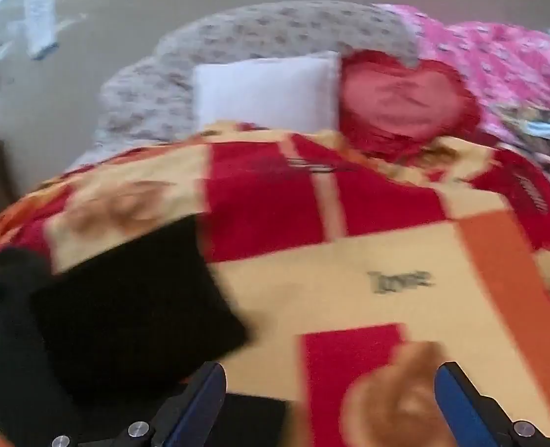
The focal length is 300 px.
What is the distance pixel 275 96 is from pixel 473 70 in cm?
67.4

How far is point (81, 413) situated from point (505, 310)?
0.383 metres

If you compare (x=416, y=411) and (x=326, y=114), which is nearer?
(x=416, y=411)

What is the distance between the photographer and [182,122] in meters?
0.869

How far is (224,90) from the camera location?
787 mm

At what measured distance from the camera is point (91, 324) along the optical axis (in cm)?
18.4

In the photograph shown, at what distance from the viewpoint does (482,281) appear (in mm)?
238

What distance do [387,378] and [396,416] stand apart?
0.032 meters

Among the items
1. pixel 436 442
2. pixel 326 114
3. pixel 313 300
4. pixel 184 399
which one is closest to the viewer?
pixel 184 399

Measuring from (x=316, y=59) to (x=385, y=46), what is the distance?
9.41 inches

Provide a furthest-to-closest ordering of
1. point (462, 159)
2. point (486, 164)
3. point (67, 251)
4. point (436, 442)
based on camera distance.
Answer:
point (462, 159) > point (486, 164) > point (67, 251) > point (436, 442)

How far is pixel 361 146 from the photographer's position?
0.790 meters

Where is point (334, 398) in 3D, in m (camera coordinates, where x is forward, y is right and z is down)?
(0.185, 0.040, 0.122)

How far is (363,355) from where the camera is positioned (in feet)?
0.691

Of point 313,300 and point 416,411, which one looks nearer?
point 416,411

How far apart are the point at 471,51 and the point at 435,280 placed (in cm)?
100.9

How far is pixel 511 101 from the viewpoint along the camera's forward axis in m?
0.743

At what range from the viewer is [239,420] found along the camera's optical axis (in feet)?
0.553

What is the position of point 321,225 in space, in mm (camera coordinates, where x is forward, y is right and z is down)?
(312, 47, 2)

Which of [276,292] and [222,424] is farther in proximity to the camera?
[276,292]

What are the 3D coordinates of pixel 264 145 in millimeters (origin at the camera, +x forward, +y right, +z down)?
(518, -20, -136)

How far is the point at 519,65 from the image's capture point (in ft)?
2.306

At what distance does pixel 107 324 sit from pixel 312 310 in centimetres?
17.1
